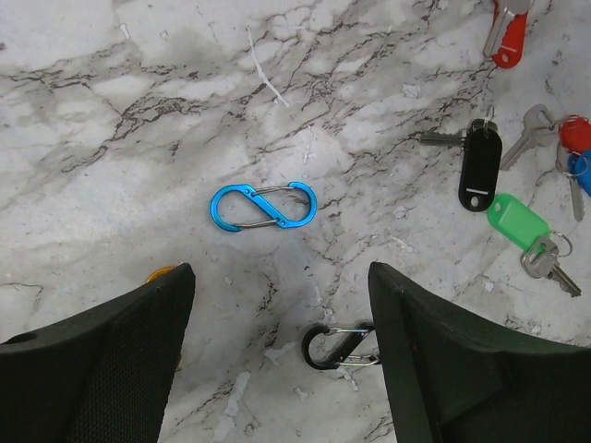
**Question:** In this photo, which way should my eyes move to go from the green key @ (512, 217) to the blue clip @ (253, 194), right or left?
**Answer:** left

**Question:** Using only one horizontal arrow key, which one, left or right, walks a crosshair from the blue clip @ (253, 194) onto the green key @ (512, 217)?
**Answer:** right

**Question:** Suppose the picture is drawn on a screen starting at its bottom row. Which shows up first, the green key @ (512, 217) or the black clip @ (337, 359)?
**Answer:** the black clip

